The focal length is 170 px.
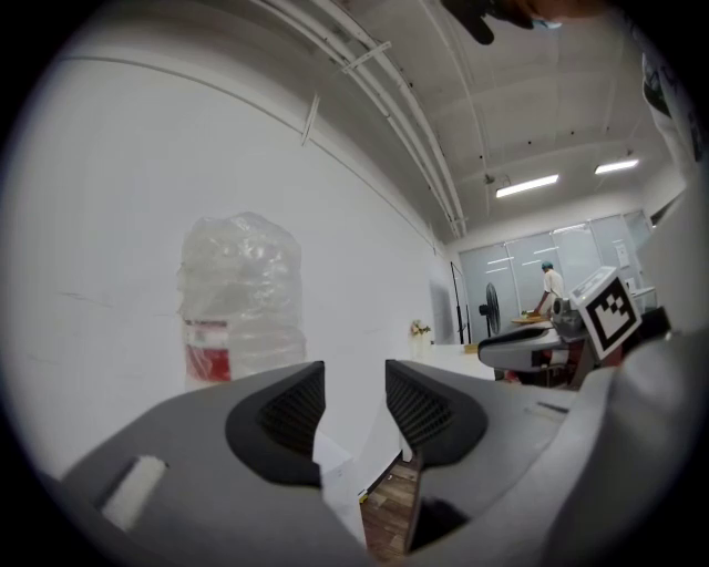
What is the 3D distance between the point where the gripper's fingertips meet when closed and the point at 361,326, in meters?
0.727

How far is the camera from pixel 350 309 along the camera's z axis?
77.9 cm

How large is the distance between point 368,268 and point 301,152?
28.47 inches

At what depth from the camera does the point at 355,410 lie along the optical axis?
0.667 metres

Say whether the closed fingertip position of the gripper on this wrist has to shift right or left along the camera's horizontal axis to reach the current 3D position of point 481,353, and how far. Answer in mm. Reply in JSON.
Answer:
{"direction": "right", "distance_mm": 140}

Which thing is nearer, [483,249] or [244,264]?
[244,264]

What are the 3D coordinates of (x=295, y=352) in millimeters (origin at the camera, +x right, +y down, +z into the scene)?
(-115, 137, 292)

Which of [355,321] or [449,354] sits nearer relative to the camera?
[355,321]

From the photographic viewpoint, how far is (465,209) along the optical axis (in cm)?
325.3

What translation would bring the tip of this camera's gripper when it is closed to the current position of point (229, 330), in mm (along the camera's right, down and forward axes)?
(-197, 21, 100)

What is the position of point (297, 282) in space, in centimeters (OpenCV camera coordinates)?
(-12.3, 0.5, 34.0)

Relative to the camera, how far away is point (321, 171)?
31.29 inches

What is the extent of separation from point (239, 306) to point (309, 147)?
92.6 centimetres

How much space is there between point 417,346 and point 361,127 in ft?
7.266

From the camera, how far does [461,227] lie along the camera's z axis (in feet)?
9.686

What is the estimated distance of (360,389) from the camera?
28.40 inches

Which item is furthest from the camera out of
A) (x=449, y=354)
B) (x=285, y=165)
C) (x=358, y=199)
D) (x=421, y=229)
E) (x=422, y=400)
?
(x=421, y=229)

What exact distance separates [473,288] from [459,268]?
53.2 centimetres

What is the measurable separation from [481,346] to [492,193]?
3.864 m

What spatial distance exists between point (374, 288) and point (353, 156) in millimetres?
1046

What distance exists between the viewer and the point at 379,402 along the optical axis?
0.806 meters

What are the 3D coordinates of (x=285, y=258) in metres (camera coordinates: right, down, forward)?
(-0.135, -0.042, 0.303)

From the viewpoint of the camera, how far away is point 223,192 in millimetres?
412

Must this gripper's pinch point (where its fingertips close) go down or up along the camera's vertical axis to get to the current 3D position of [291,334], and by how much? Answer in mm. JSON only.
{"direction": "down", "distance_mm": 48}

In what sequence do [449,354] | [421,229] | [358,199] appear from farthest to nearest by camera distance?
[421,229]
[449,354]
[358,199]

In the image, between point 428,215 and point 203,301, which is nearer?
point 203,301

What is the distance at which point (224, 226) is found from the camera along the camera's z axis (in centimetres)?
22.4
